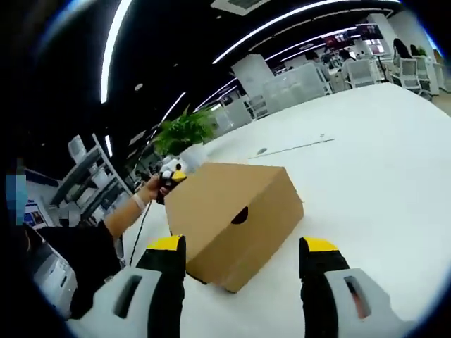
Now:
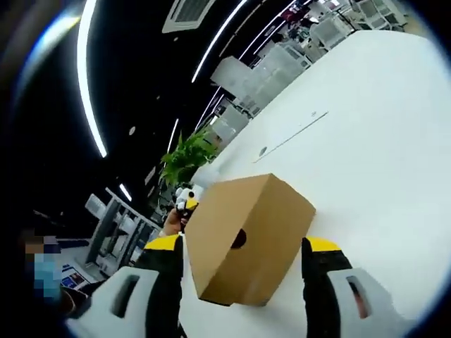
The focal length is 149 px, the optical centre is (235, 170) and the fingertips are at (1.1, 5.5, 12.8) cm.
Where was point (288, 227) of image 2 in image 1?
[280, 220]
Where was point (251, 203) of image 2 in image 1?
[261, 186]
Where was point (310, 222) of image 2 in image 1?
[296, 223]
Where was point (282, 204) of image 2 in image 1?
[283, 197]
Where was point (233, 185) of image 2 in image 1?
[234, 168]
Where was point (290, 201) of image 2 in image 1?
[288, 197]
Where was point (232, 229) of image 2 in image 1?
[234, 205]
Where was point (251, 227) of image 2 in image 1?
[254, 207]
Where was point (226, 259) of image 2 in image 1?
[222, 233]
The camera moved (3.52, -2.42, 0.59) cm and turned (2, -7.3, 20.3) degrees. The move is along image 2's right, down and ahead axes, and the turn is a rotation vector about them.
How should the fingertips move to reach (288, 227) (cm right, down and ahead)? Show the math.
Match in image 1: (280, 220)
Lens distortion: small
With the camera's turn undone = (280, 220) rotated by (-2, 7.3, -20.3) degrees = (319, 205)
Parallax in x = 319 - 288 = 31 px
Pixels from centre = 319 - 235 = 84 px
Depth = (focal length * move right - pixels from centre * move ahead) / parallax = (149 * 3.52 - 84 * 0.59) / 31 = (524.48 - 49.56) / 31 = 474.92 / 31 = 15.3 cm
Right of the camera ≈ 6.0 cm
Down from the camera ≈ 6.5 cm
Offset = (right, down, depth) - fingertips = (6.0, 6.5, 15.3) - (1.1, 5.5, 12.8) = (4.9, 1.0, 2.5) cm
Between the fingers? no
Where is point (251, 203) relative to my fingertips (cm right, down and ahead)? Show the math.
Match in image 1: (261, 186)
Lens distortion: small
With the camera's turn undone = (261, 186) rotated by (-2, 7.3, -20.3) degrees = (286, 178)
Parallax in x = 286 - 251 = 35 px
Pixels from centre = 286 - 235 = 51 px
Depth = (focal length * move right - pixels from centre * move ahead) / parallax = (149 * 3.52 - 51 * 0.59) / 35 = (524.48 - 30.09) / 35 = 494.39 / 35 = 14.1 cm
Right of the camera = (x - centre x) * depth / focal length = (251 - 235) * 14.1 / 149 = 1.5 cm
Down from the camera = (y - centre y) * depth / focal length = (203 - 170) * 14.1 / 149 = 3.1 cm
Offset = (right, down, depth) - fingertips = (1.5, 3.1, 14.1) - (1.1, 5.5, 12.8) = (0.4, -2.4, 1.3) cm
Between the fingers? no
